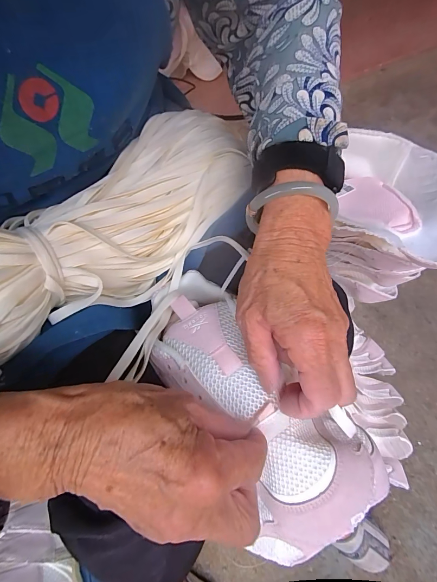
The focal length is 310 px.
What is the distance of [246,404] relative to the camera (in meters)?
0.227

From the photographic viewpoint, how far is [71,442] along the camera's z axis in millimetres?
146

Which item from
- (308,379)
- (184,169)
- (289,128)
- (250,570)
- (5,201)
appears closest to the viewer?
(308,379)

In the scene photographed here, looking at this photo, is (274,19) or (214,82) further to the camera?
(214,82)

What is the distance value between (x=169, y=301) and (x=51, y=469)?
0.154 m

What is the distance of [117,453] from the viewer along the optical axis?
0.146 m

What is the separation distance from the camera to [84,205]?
261 mm

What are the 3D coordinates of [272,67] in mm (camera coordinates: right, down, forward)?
(41, -168, 233)

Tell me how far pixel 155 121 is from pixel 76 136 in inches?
4.46

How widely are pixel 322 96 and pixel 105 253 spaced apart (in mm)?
205

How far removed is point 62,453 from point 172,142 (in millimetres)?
285

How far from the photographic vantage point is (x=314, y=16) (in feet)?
0.721

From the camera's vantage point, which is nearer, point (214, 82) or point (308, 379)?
point (308, 379)

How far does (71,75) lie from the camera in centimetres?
21.1

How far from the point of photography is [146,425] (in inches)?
5.95

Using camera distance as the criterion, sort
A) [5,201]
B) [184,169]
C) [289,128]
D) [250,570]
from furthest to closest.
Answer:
[250,570] > [184,169] > [5,201] > [289,128]

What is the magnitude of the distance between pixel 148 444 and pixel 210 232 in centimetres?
20.3

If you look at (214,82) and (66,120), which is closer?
(66,120)

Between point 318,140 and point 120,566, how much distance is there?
0.378m

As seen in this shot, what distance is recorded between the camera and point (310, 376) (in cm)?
18.9

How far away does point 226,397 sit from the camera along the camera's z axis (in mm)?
231

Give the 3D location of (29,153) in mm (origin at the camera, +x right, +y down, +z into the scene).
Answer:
(-135, -98, 221)

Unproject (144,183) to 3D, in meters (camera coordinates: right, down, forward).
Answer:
(-0.069, -0.100, 0.290)
